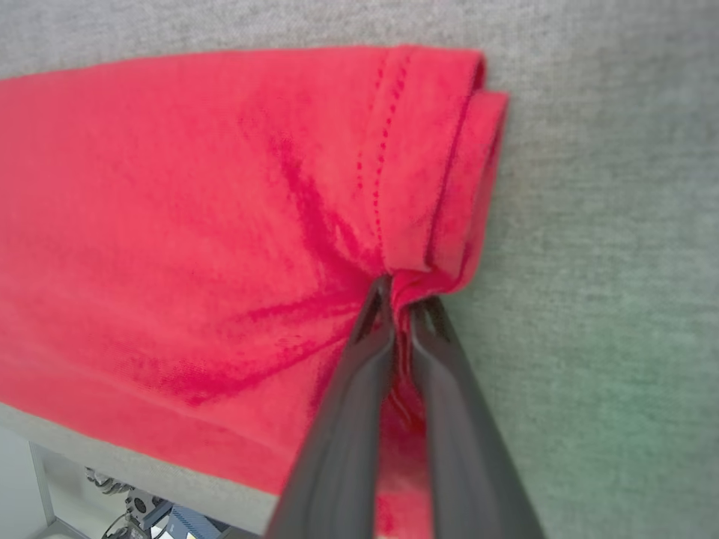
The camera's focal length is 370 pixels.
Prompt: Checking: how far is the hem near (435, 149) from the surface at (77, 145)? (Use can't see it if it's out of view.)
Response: 117mm.

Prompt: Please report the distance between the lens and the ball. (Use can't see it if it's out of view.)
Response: can't see it

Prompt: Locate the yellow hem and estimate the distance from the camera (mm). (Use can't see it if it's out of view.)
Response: can't see it

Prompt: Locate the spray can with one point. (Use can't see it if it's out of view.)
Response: can't see it

